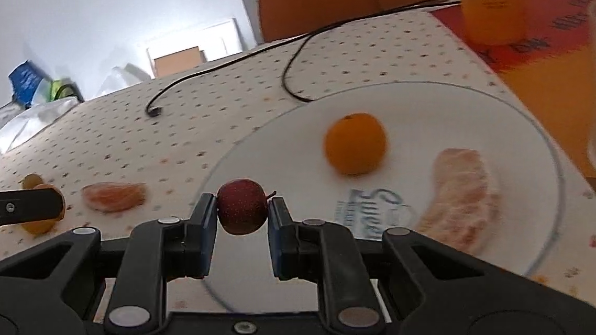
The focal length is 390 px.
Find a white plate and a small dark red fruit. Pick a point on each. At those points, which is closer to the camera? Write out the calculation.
White plate: at (512, 132), depth: about 19.4 cm
Small dark red fruit: at (242, 206), depth: about 12.5 cm
Depths: 12.5 < 19.4
Closer to the camera: small dark red fruit
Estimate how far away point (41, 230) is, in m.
0.32
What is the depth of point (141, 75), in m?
1.90
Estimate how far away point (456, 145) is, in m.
0.23
